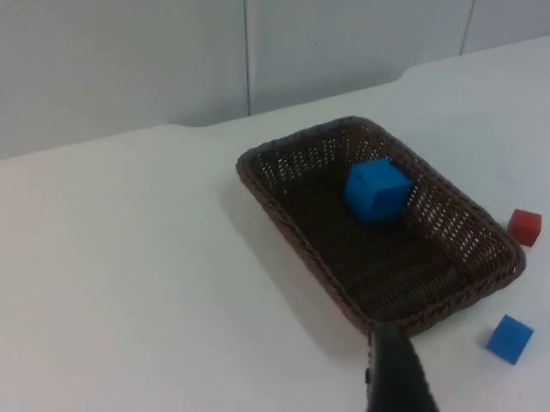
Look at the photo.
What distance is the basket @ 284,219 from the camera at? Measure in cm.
54.1 cm
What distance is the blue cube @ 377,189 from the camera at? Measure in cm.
57.5 cm
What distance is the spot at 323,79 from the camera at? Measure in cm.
84.3 cm
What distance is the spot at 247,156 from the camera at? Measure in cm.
61.3 cm
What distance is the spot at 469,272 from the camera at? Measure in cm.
55.4 cm
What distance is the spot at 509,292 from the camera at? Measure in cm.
55.7 cm
